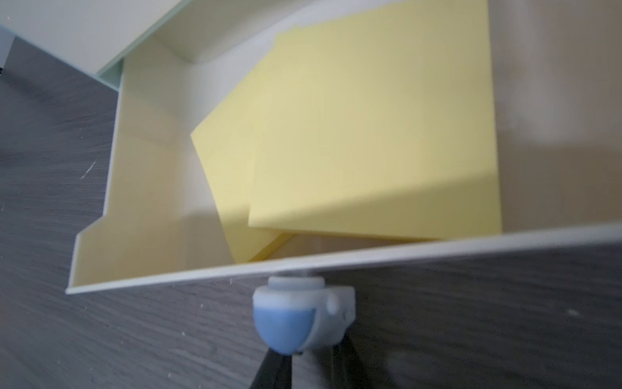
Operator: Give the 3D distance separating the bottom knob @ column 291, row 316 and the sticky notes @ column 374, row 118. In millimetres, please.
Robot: about 58 mm
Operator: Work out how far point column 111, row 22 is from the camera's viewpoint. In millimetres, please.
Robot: about 103 mm
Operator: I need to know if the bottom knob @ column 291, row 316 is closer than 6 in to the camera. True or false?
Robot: true
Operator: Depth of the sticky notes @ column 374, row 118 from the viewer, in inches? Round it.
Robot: about 3 in
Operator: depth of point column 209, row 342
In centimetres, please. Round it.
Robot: about 13 cm
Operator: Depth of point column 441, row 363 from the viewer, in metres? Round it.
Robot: about 0.08 m
